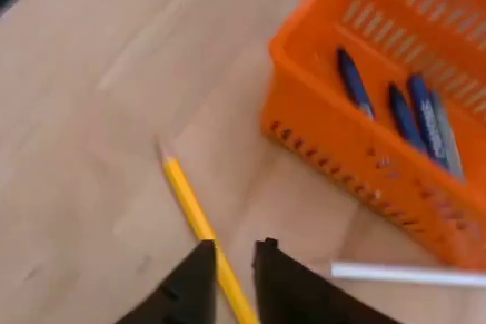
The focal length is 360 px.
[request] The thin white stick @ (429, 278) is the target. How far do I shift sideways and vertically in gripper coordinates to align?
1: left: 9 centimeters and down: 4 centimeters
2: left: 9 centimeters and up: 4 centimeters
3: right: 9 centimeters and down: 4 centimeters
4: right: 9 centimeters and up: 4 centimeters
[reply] 3
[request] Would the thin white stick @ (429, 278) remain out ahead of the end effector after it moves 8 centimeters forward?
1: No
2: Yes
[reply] 1
